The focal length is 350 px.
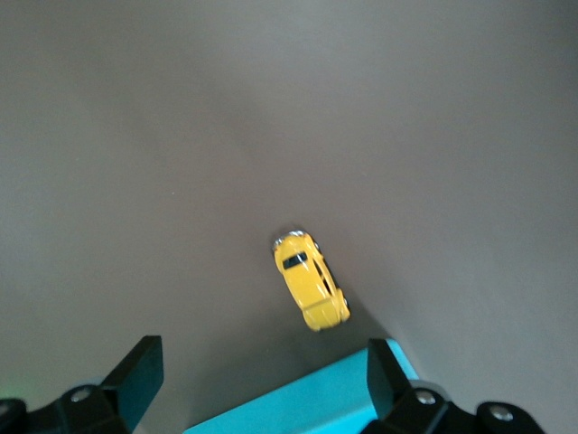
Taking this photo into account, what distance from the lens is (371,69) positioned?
0.328 metres

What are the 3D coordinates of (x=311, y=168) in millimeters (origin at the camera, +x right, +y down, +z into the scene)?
(20, -50, 355)

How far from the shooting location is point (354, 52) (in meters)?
0.327

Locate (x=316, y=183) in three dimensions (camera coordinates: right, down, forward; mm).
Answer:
(26, -35, 357)

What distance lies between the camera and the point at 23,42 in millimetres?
365

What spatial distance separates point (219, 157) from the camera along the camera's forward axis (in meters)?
0.364

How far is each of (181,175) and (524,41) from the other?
35.0 cm

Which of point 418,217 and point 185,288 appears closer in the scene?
point 418,217

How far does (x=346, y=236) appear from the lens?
36.5 cm

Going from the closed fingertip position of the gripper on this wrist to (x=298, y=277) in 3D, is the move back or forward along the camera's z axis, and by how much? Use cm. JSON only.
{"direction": "forward", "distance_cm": 17.9}

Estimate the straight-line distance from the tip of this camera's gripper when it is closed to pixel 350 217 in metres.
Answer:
0.218

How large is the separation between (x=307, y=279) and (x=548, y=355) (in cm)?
26.7

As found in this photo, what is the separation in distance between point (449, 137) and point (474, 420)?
28.6cm

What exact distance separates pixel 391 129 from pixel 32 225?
41.9cm

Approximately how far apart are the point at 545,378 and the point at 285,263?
0.302 metres

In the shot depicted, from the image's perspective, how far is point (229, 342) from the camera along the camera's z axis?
40.7 cm

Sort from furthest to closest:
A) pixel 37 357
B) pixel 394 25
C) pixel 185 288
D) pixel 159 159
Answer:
pixel 37 357 > pixel 185 288 > pixel 159 159 > pixel 394 25

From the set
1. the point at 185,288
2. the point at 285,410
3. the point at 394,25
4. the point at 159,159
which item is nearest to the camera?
the point at 394,25

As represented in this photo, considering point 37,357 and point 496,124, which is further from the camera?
point 37,357

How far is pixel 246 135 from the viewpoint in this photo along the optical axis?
35.6cm

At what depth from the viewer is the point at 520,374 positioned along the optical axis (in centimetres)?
37.0

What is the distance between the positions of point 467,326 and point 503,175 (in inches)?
6.30

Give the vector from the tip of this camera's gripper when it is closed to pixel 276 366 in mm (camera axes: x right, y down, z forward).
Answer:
(-6, 113, 242)

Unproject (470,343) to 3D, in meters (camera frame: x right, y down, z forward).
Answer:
(0.191, 0.133, 0.370)

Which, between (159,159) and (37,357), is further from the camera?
(37,357)

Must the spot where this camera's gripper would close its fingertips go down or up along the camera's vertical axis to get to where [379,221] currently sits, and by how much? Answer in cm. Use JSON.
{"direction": "up", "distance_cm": 5.6}

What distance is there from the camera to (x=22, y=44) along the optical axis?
36.6 cm
